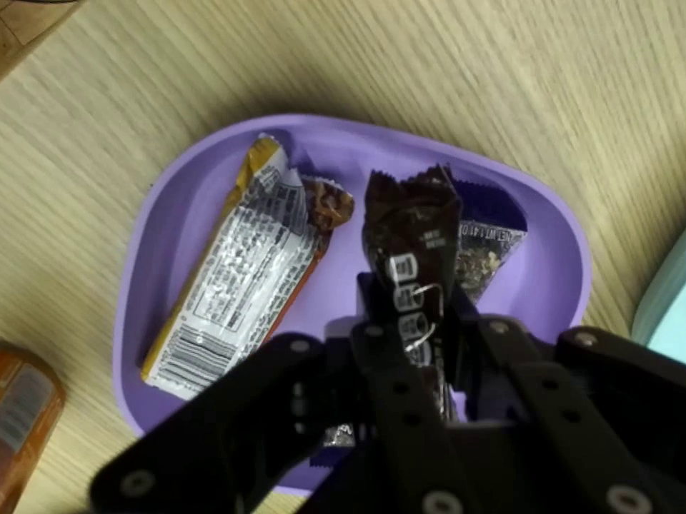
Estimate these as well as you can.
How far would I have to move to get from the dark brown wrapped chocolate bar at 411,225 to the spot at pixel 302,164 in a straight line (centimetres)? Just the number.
7.6
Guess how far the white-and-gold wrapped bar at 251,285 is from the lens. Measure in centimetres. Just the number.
19.8
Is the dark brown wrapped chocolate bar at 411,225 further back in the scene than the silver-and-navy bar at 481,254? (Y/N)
N
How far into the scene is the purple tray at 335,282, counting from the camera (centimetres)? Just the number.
23.6
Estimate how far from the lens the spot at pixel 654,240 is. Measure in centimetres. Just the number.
24.4
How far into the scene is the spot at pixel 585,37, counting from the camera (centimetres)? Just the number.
19.7
